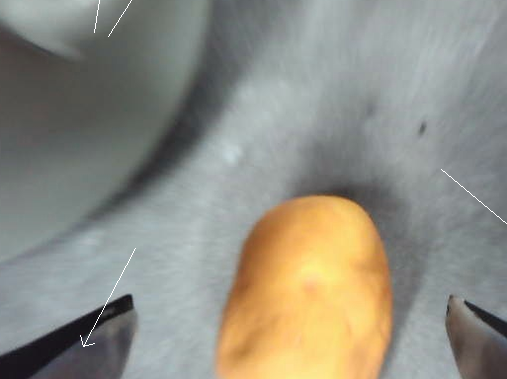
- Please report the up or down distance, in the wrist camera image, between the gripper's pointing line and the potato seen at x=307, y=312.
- Move 0.8 cm down.
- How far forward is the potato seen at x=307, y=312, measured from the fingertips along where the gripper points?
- Close to 1.0 cm.
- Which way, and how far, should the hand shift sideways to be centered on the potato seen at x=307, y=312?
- That's 0.5 cm to the right.
